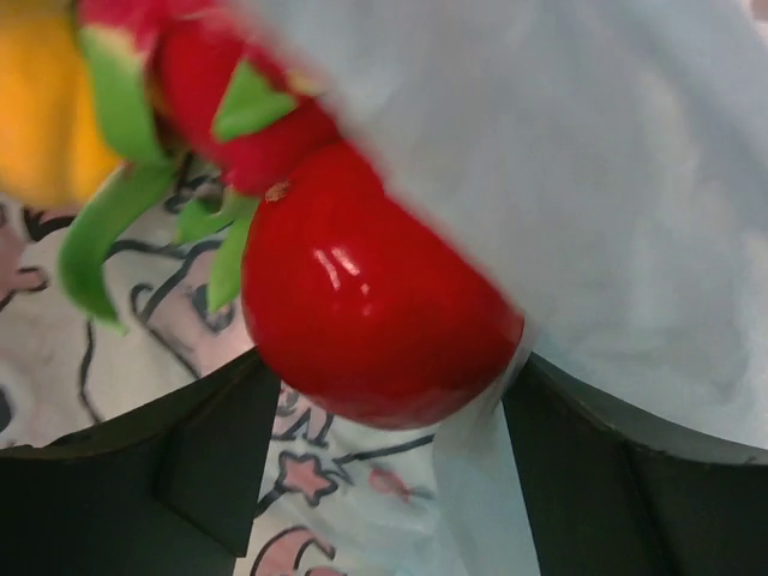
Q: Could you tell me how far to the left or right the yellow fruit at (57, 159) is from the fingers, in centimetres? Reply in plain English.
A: The arm's lateral step to align the jaws with the yellow fruit at (57, 159) is 10.2 cm to the left.
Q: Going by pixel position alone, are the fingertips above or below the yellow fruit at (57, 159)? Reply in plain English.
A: In the camera image, the fingertips are below the yellow fruit at (57, 159).
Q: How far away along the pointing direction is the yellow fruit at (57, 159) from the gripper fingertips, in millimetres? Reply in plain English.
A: Along where the gripper points, the separation between its tips and the yellow fruit at (57, 159) is 42 mm.
